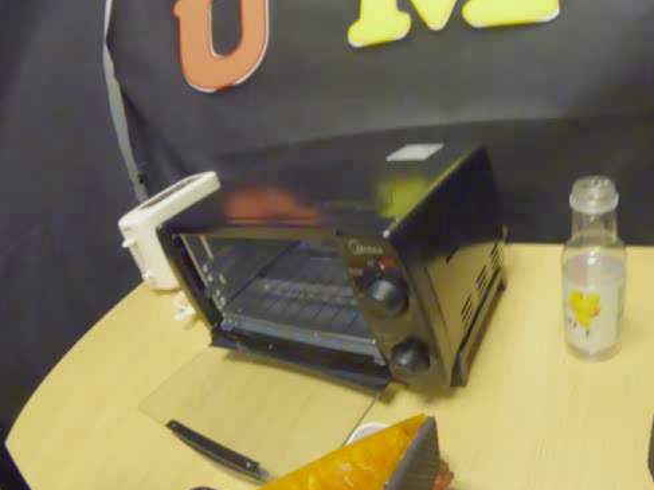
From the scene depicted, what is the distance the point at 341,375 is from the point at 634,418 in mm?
283

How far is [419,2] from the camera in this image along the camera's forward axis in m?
0.603

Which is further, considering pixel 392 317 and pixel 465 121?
pixel 465 121

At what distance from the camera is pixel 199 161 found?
1.032 metres

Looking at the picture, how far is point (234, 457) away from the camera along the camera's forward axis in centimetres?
33.8

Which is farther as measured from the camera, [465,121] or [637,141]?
[465,121]

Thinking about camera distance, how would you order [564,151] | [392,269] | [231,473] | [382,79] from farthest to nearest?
[382,79] > [564,151] > [231,473] > [392,269]

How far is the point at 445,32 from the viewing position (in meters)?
0.603

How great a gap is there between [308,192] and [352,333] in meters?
0.171

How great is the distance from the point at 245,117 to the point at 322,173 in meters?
0.473

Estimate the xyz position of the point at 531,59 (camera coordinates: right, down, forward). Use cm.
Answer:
(27.6, -32.5, 54.7)

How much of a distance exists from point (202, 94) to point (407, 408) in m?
0.870

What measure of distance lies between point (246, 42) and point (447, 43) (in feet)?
1.413

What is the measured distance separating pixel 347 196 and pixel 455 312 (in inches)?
6.26

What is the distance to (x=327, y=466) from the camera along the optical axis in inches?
4.41

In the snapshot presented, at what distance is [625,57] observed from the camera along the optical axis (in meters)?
0.459

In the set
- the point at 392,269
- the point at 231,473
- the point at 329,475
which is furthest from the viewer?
the point at 231,473

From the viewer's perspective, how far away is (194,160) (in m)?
1.041

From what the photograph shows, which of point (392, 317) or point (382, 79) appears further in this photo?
point (382, 79)

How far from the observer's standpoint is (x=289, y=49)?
76.3 cm

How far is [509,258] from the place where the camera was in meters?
0.586

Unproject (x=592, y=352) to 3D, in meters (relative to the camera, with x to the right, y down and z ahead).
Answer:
(0.245, 0.121, 0.343)

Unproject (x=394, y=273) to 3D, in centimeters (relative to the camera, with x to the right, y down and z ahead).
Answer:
(5.1, 2.4, 32.4)
